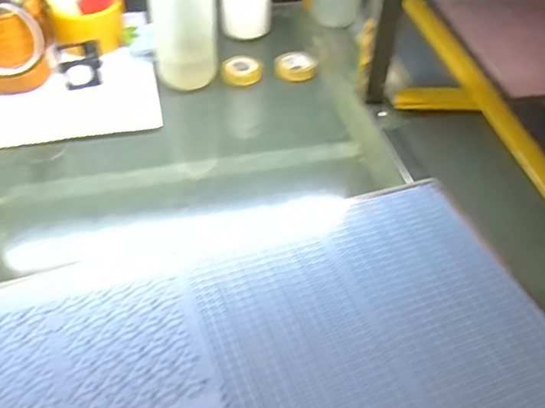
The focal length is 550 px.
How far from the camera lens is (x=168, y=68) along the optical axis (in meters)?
0.689

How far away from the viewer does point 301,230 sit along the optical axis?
54.3cm

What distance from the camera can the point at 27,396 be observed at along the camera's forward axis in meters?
0.411

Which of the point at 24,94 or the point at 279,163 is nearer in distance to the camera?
the point at 279,163

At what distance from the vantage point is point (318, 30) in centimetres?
83.4

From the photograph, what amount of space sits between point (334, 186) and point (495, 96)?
269mm

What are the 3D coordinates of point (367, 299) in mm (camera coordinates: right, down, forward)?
(83, 84, 486)

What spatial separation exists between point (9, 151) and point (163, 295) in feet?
0.895

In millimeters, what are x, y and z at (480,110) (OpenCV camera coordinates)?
(255, -115, 680)

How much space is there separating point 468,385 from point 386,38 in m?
0.397

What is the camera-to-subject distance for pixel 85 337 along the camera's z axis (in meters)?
0.449

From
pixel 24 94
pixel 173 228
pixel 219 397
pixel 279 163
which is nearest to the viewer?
pixel 219 397

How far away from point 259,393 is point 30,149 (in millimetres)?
388

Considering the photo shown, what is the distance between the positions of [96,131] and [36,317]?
25.2 cm

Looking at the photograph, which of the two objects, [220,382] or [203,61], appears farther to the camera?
[203,61]

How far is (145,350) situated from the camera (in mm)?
443

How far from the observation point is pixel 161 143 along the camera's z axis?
70.6 centimetres

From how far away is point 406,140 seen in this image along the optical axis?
703 millimetres

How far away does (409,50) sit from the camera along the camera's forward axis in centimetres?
85.1

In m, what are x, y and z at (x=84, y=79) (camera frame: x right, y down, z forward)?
(-0.234, -0.155, 0.690)

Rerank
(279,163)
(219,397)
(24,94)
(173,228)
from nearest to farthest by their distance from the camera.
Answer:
(219,397) < (173,228) < (279,163) < (24,94)

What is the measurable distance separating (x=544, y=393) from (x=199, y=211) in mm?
342

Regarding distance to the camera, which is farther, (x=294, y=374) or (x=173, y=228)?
(x=173, y=228)
